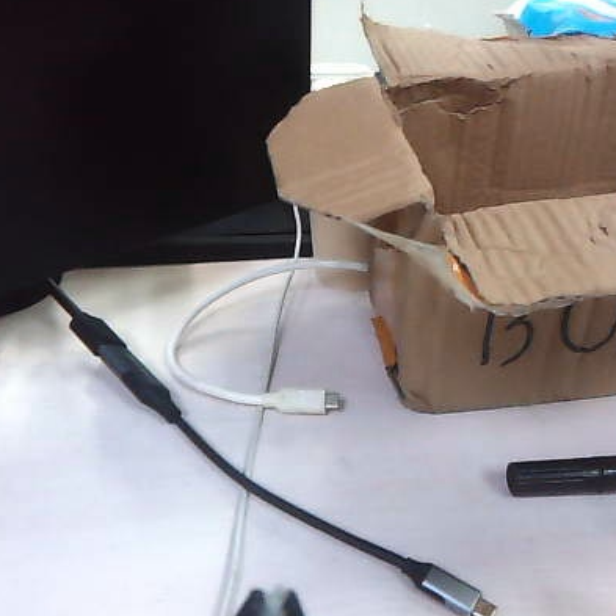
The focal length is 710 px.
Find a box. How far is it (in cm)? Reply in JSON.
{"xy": [591, 210], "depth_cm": 27.0}
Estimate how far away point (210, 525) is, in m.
0.297
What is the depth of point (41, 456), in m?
0.330
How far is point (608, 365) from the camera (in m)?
0.361
